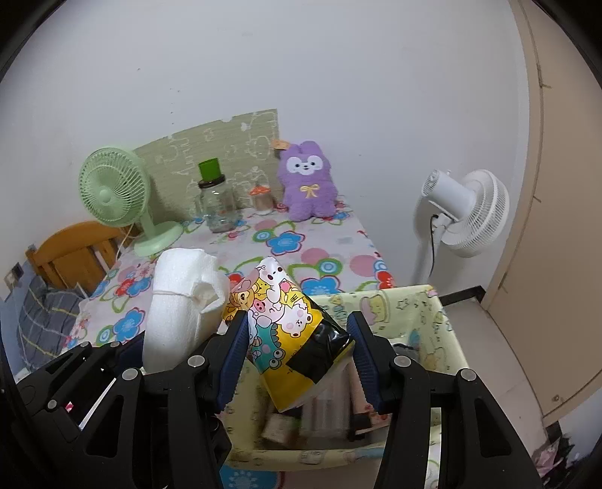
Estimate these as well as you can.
Of the spot at x=385, y=411 and the spot at x=220, y=151, the one with the larger depth is the spot at x=220, y=151.
Seen from the camera, of the spot at x=379, y=428 and the spot at x=409, y=84 the further one is the spot at x=409, y=84.
From where the picture was taken, the spot at x=183, y=179 is about 62 cm away.
The photo places the spot at x=437, y=183 at a depth of 52 cm.
